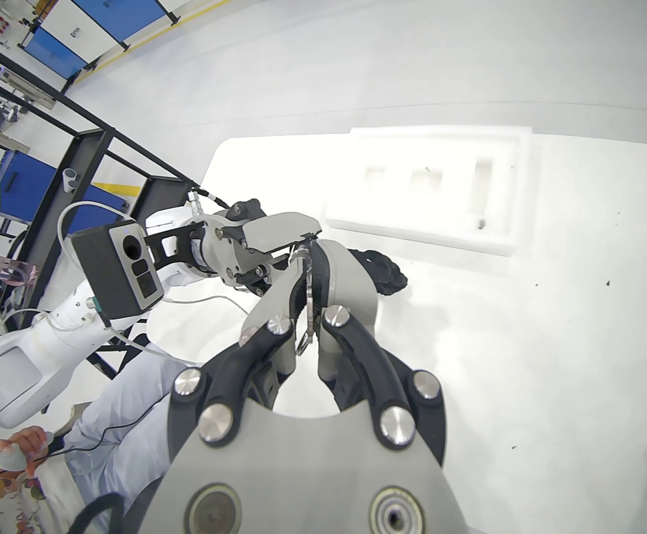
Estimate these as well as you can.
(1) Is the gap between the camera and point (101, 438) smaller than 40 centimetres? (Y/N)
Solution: N
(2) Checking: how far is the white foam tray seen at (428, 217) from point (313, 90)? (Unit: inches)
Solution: ~58 inches
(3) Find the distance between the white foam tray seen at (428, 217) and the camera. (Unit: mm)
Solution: ~391 millimetres
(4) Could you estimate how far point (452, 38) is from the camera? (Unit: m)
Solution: ~1.20 metres
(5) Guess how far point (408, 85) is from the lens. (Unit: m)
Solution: ~1.22 metres
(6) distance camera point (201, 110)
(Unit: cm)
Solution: ~190 centimetres
